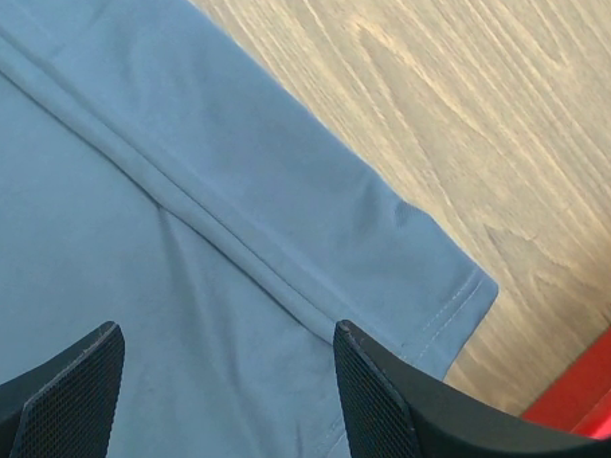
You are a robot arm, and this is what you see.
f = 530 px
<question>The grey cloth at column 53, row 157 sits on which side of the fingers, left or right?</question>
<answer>left</answer>
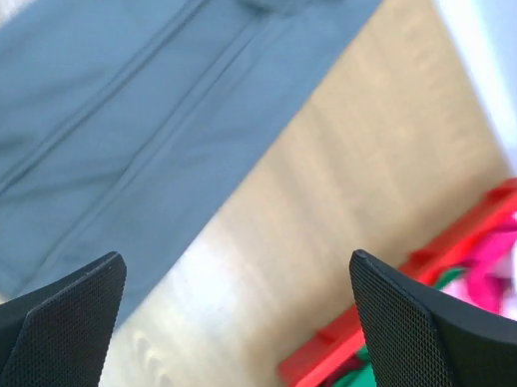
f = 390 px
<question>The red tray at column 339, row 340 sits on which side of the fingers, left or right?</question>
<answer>right</answer>
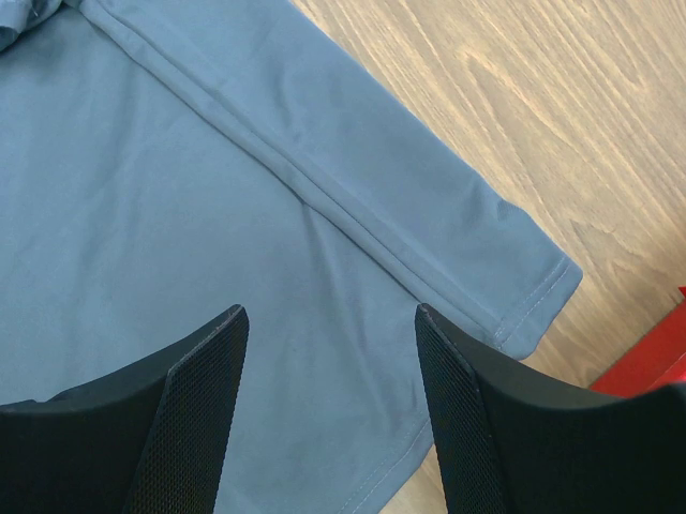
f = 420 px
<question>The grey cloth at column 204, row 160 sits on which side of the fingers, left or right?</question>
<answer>left</answer>
